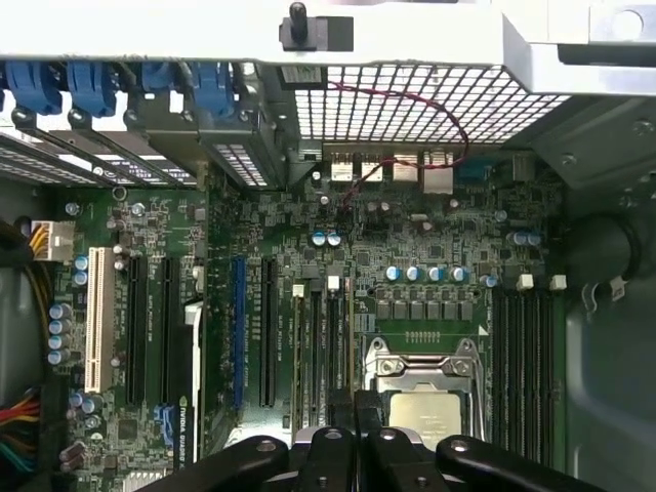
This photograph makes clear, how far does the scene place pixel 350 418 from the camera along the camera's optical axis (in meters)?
0.137

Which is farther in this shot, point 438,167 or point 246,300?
point 246,300

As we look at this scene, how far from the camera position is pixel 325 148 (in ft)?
0.744

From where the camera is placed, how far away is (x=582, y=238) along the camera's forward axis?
0.240 metres

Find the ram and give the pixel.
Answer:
[351, 333]

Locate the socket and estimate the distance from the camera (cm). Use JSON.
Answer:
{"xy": [425, 394], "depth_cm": 24.6}

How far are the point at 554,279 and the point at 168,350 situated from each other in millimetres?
237

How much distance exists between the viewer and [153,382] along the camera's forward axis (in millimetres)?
250

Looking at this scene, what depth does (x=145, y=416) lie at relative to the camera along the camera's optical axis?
250 millimetres

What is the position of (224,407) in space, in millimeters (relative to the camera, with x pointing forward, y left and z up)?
(217, 54, -83)

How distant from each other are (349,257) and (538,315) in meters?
0.125

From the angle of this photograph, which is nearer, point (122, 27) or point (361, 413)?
point (122, 27)

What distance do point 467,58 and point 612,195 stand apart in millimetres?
154

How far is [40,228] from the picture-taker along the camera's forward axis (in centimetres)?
22.8

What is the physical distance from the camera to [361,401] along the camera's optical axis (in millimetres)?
145

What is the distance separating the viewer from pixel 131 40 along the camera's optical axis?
4.15 inches

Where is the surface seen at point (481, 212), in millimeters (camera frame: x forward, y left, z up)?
(258, -99, 25)

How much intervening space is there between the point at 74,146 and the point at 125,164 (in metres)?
0.032

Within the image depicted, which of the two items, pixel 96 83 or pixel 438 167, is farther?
pixel 438 167
